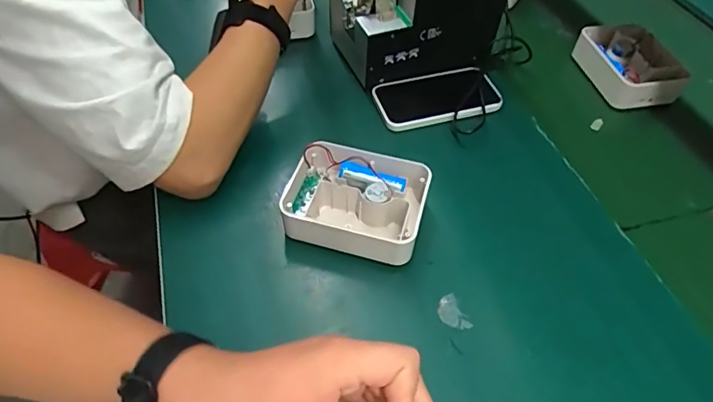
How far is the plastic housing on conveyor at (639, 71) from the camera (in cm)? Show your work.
Edge pixels: (579, 66), (684, 67)
Actual size ≈ 14.2 cm
Apparent size = √((684 - 579)² + (67 - 66)²) = 105 px
Focal length ≈ 460 px
Distance = focal length · actual size / apparent size = 460 · 14.2 / 105 = 62.2 cm
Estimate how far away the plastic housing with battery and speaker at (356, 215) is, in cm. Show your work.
Edge pixels: (286, 184), (421, 217)
Actual size ≈ 13.5 cm
Apparent size = √((421 - 286)² + (217 - 184)²) = 139 px
Distance = focal length · actual size / apparent size = 460 · 13.5 / 139 = 44.7 cm
